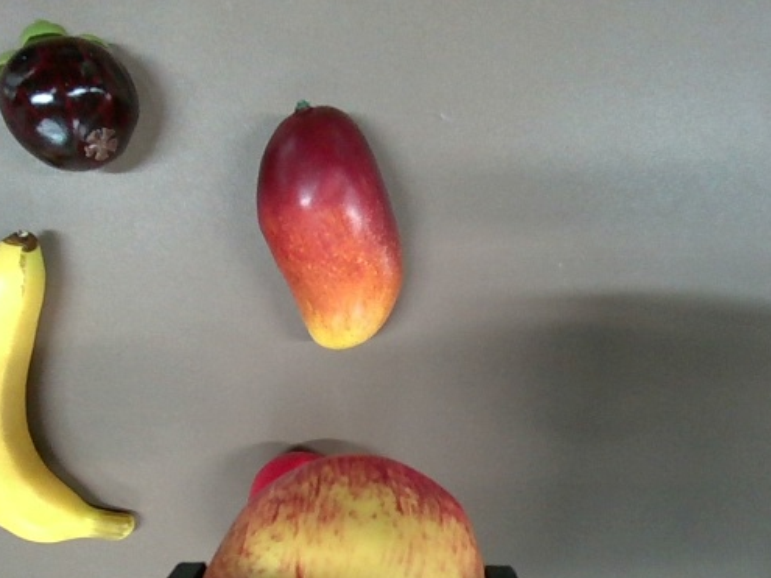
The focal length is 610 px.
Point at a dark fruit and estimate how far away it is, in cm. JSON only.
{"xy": [67, 98], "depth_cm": 27.1}
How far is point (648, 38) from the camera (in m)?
0.32
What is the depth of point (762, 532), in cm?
42.6
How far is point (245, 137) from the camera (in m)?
0.33
